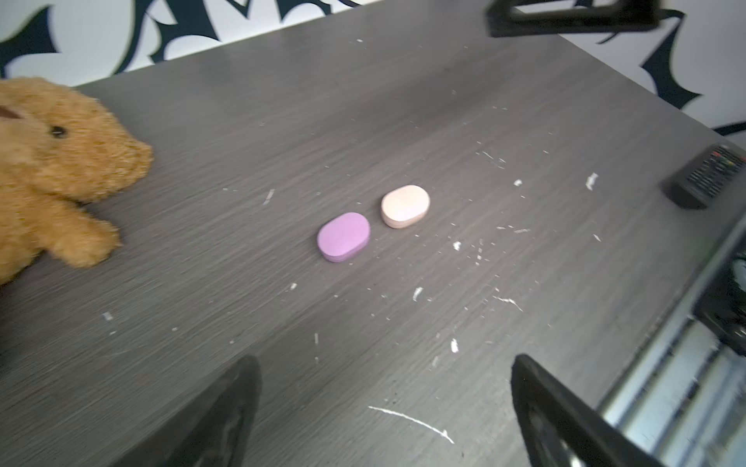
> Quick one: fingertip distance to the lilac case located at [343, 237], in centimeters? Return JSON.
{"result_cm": 19.8}
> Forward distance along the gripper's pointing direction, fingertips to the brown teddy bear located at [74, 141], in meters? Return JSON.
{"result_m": 0.216}
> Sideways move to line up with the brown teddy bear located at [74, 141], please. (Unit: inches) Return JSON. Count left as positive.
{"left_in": 12.4}
